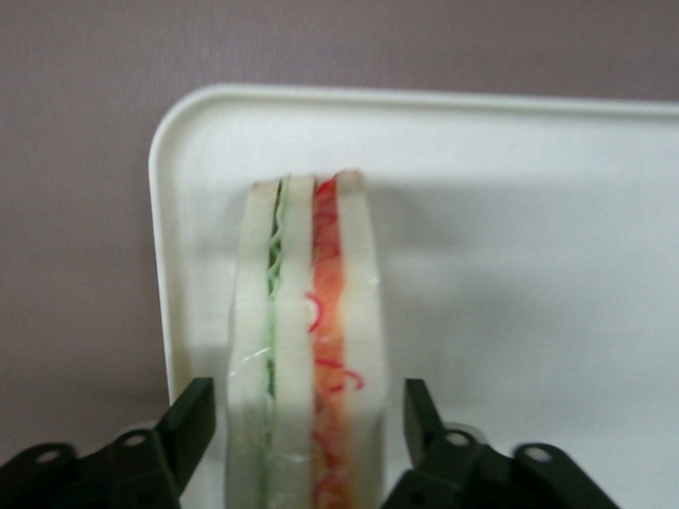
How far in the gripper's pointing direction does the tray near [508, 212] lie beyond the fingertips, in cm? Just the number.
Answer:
3.0
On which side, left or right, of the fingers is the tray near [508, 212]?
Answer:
right
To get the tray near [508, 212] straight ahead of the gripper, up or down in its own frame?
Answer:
up
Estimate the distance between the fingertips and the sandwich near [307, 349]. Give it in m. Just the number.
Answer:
0.040
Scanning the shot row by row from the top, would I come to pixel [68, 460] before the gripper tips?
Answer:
no
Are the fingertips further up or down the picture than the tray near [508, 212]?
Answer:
down
